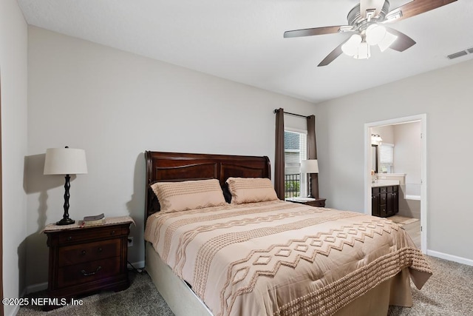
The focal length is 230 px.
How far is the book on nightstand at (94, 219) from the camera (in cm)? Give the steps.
Edge pixels: (80, 222), (104, 218)
Physical size ≈ 25.2 cm
Apparent size = √((104 − 80)² + (222 − 218)²) = 24 px
Depth = focal length × physical size ÷ apparent size = 230 × 25.2 ÷ 24 = 241.5 cm
